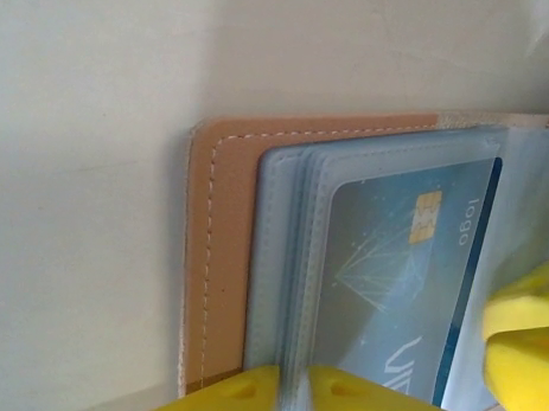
the open tan leather card holder at <216, 252> depth estimate:
7.6 centimeters.
depth of pixel <310, 257>:
8.2 centimeters.
estimated depth of pixel <203, 187>:
7.1 centimeters.
distance between the open tan leather card holder at <216, 252> and pixel <399, 165>:
3.8 centimeters.
3D dist pixel <310, 257> to pixel <70, 51>:
4.8 centimeters.
distance from camera to pixel <339, 136>:
8.4 centimeters.
Euclidean distance pixel <119, 244> to pixel <339, 136>:
4.2 centimeters.
